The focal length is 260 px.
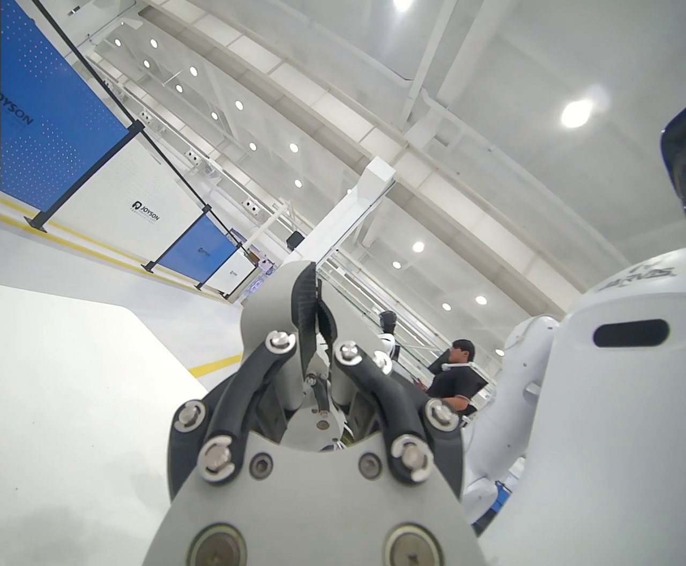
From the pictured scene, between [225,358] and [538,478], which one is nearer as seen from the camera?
[538,478]

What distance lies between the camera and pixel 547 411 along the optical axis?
252 mm

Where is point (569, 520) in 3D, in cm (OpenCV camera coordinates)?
(18.6, 17.8, 16.9)

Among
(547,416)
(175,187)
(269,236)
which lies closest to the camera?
(547,416)

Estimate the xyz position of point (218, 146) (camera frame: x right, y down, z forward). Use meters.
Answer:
(-2.941, -3.858, 6.940)

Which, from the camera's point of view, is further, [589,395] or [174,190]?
[174,190]

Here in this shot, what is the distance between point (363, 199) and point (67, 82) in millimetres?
3854

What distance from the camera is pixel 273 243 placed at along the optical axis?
6.827 meters

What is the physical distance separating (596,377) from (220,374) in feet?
8.889

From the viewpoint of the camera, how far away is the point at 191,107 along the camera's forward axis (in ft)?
22.171

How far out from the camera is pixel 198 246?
3.837 metres

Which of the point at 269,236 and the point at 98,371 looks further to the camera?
the point at 269,236

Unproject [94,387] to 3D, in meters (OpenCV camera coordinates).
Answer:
(-0.359, 0.157, 0.377)

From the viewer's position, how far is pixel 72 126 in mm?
1633

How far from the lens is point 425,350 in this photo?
6687mm

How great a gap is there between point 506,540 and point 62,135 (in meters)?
2.763

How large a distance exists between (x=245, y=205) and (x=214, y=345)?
486.2 cm

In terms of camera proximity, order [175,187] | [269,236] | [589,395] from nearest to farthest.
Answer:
1. [589,395]
2. [175,187]
3. [269,236]

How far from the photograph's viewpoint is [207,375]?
2247mm

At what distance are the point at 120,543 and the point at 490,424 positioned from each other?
1.743ft

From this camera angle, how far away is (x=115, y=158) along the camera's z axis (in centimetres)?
204.6

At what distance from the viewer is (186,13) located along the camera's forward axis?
493.0 centimetres

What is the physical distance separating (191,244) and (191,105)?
557.8 cm
